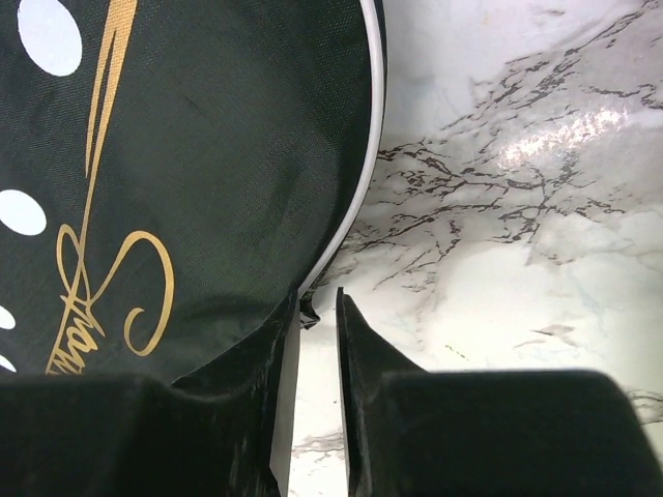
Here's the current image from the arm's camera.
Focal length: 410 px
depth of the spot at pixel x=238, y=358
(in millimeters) Estimated at 88 millimeters.
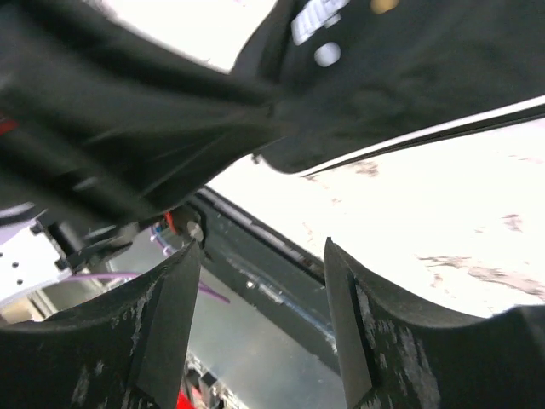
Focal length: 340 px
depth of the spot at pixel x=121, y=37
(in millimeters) Estimated at 121 millimeters.
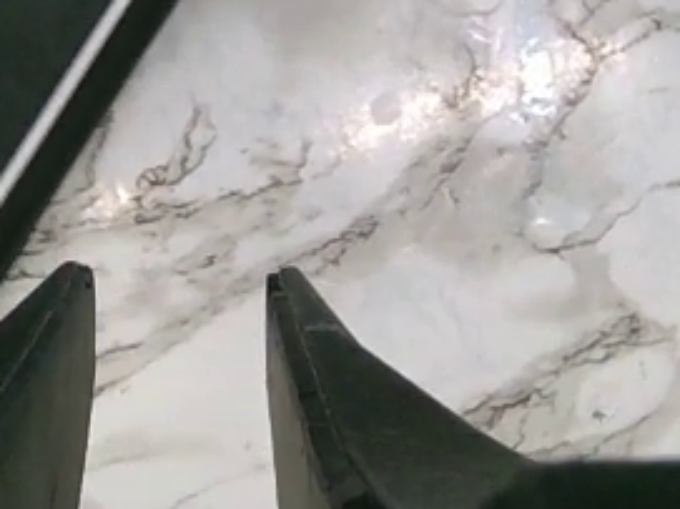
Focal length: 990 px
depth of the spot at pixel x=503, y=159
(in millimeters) Estimated at 290 millimeters.
